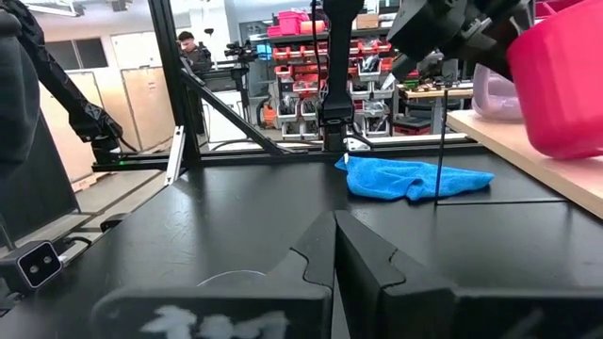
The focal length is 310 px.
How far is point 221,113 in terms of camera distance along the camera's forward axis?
2.454 feet

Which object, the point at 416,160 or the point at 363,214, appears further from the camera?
the point at 416,160

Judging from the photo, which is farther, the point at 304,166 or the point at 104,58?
the point at 104,58

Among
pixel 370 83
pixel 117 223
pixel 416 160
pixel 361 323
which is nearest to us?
pixel 361 323

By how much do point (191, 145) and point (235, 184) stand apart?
0.211 metres

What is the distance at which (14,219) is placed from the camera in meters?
2.260

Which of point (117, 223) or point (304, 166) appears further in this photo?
point (304, 166)

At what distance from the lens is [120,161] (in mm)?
845

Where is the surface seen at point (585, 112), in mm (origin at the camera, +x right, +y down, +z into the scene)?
(185, -37, 197)

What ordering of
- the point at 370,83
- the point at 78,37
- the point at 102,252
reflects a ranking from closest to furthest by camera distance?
the point at 102,252 < the point at 370,83 < the point at 78,37

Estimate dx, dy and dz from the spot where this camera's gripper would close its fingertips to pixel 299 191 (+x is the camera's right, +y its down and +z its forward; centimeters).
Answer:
(-1.7, 2.4, 48.0)

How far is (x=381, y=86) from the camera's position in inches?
92.39

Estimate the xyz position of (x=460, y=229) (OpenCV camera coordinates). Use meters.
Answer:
(0.221, 0.083, 0.423)

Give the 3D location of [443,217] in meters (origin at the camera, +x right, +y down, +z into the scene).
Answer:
(0.213, 0.072, 0.459)

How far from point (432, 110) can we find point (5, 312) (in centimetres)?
319.8

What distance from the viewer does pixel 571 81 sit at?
20.3 centimetres

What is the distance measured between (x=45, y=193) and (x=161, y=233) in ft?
9.182

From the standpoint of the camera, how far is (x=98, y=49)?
3.899 m

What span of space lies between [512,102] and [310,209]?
0.320m

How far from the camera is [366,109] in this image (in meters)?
2.385

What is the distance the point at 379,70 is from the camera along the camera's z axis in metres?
2.247

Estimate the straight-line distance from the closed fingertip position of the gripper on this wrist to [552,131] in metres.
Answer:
0.202

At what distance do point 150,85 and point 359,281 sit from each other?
4.054 m

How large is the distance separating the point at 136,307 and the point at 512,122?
1.381ft

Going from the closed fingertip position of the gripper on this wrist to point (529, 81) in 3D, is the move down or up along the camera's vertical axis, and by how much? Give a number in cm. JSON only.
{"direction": "up", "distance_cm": 8.6}

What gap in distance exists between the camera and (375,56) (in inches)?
87.24

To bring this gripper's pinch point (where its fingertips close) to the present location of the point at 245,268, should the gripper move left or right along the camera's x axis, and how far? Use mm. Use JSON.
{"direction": "left", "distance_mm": 83}
